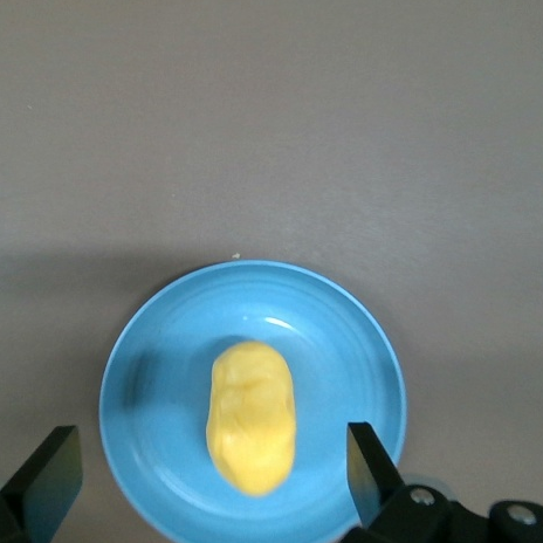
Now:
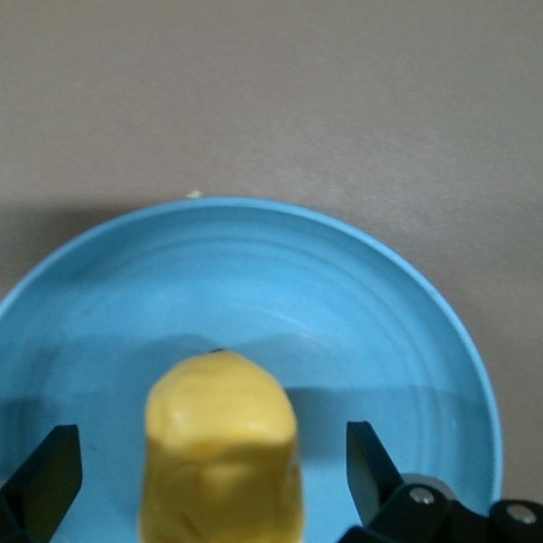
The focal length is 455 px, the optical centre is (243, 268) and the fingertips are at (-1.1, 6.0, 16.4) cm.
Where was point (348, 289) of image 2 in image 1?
[322, 310]
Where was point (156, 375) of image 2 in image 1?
[215, 354]
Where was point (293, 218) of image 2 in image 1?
[291, 271]
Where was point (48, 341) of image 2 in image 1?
[153, 336]
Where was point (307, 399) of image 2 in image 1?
[297, 368]
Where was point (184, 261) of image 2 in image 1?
[230, 293]
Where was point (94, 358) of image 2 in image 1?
[177, 347]
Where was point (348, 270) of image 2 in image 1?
[322, 300]
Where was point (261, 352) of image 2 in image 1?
[273, 343]
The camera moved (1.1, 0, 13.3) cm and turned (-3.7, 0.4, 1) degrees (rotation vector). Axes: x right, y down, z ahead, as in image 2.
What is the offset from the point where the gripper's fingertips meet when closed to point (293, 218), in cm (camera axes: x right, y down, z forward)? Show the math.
In image 1: (291, 271)
Lens distortion: small
With the camera's turn undone = (291, 271) rotated by (3.7, -0.4, -1) degrees = (288, 241)
Parallax in y = 241 − 218 = 23 px
Pixels from centre = 241 − 268 = -27 px
Depth = (focal length × move down − pixels from centre × move ahead) ÷ parallax = (455 × 0 − (-27) × 13.3) ÷ 23 = (0 − (-359.1)) ÷ 23 = 359.1 ÷ 23 = 15.6 cm
Right of the camera = (x − centre x) × depth ÷ focal length = (293 − 243) × 15.6 ÷ 455 = 1.7 cm
Down from the camera = (y − centre y) × depth ÷ focal length = (218 − 268) × 15.6 ÷ 455 = -1.7 cm
From the fingertips = (right, down, depth) − fingertips = (1.7, -1.7, 15.6) − (-1.1, 6.0, 16.4) = (2.8, -7.7, -0.8) cm
Would closing now pinch that exact spot? no
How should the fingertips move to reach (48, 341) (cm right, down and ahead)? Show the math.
In image 1: (153, 336)
Lens distortion: small
With the camera's turn undone = (153, 336) rotated by (3.7, -0.4, -1) degrees = (151, 308)
Parallax in x = 151 − 48 = 103 px
Pixels from centre = 151 − 243 = -92 px
Depth = (focal length × move right − pixels from centre × move ahead) ÷ parallax = (455 × 1.1 − (-92) × 13.3) ÷ 103 = (500.5 − (-1223.6)) ÷ 103 = 1724.1 ÷ 103 = 16.7 cm
Right of the camera = (x − centre x) × depth ÷ focal length = (48 − 243) × 16.7 ÷ 455 = -7.2 cm
Down from the camera = (y − centre y) × depth ÷ focal length = (341 − 268) × 16.7 ÷ 455 = 2.7 cm
From the fingertips = (right, down, depth) − fingertips = (-7.2, 2.7, 16.7) − (-1.1, 6.0, 16.4) = (-6.1, -3.3, 0.3) cm
Would closing now pinch that exact spot? no
